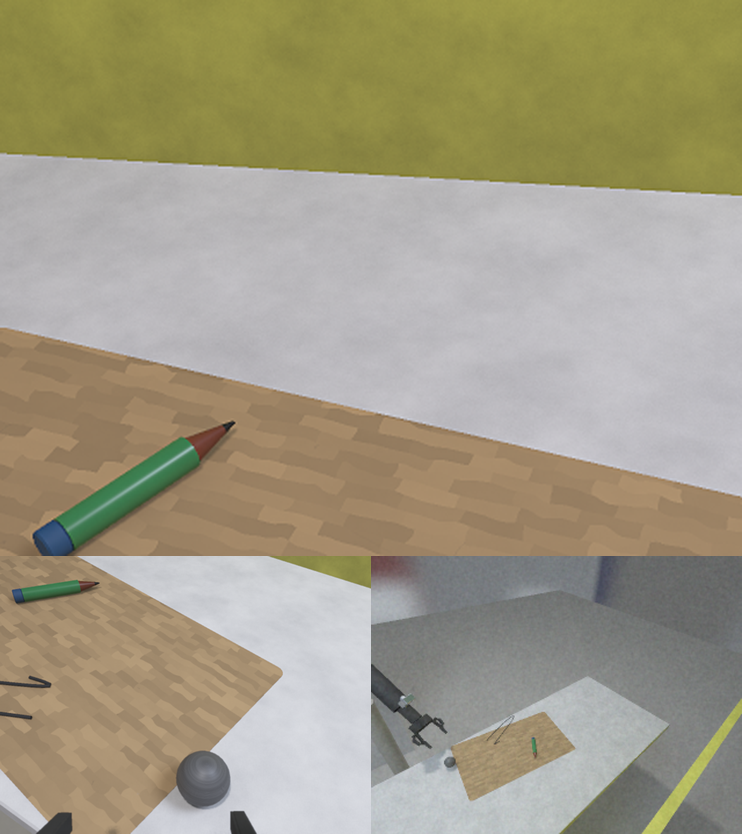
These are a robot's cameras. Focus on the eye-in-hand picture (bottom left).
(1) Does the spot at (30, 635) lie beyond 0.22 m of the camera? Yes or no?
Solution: yes
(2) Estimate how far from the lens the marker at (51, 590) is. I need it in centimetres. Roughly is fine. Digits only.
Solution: 44
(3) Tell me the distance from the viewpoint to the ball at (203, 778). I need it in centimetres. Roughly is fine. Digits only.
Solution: 24
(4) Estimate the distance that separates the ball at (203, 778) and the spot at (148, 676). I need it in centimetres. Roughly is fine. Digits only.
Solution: 16
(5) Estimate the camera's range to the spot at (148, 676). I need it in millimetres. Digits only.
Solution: 364
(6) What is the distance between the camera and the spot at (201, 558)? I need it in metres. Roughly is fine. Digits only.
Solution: 0.57
